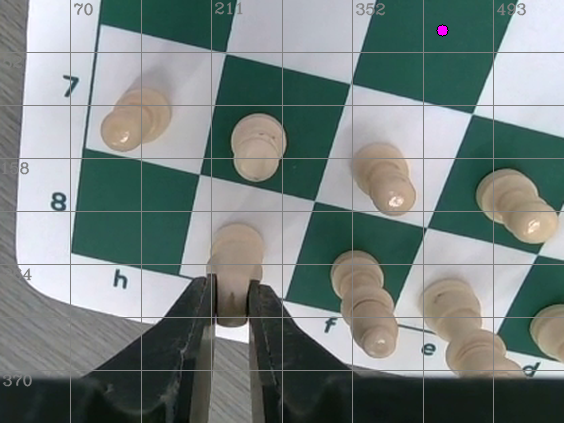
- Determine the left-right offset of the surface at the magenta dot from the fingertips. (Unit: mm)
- 58 mm to the right
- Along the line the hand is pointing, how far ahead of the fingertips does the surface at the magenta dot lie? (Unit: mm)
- around 53 mm
